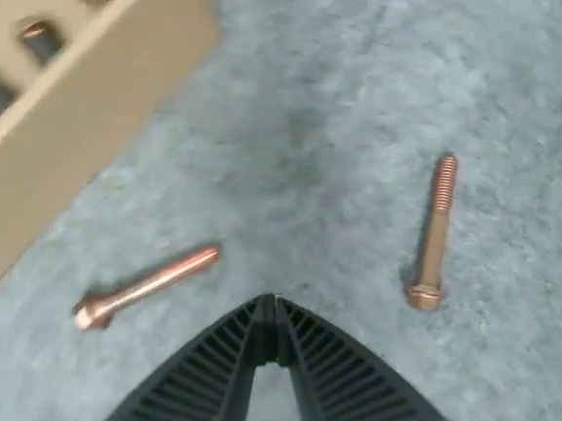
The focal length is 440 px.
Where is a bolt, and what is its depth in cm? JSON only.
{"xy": [432, 238], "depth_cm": 17.5}
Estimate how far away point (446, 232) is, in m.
0.176
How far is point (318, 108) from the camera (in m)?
0.176
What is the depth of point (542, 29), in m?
0.175
